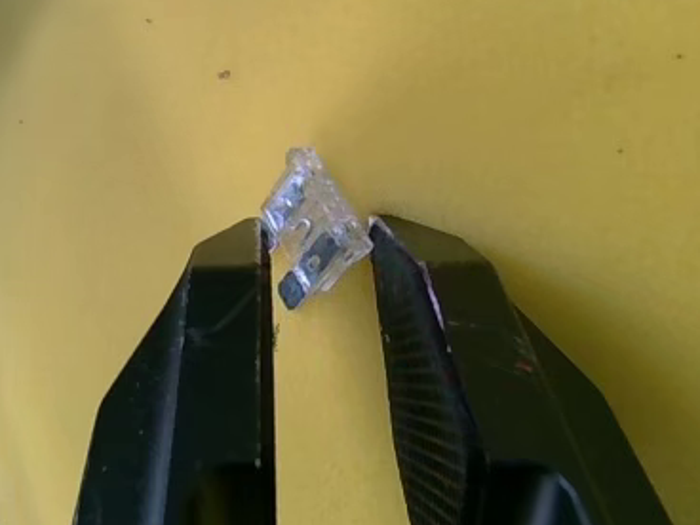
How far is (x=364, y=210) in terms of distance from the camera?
10.8 centimetres

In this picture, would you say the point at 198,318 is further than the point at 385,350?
No

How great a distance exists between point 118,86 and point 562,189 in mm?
108

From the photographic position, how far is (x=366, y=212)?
0.353 ft

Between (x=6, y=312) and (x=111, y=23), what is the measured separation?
0.292 feet

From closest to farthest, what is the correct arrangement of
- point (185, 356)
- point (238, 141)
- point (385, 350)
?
point (185, 356)
point (385, 350)
point (238, 141)

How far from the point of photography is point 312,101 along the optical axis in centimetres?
11.6

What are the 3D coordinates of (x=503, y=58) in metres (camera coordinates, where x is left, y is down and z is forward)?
(-0.019, -0.026, 0.093)

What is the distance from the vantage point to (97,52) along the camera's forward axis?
16.6 cm

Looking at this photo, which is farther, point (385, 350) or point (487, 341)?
point (385, 350)

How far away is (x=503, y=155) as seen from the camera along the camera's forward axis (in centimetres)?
9.4

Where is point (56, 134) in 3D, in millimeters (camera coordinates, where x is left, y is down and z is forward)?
(75, -33, 179)

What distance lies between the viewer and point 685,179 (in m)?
0.080

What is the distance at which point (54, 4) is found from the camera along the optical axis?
0.182 metres

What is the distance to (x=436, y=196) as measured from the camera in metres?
0.100

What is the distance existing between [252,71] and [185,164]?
0.080ft

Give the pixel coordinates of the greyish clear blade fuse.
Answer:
(311, 227)

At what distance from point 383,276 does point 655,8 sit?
0.044 metres
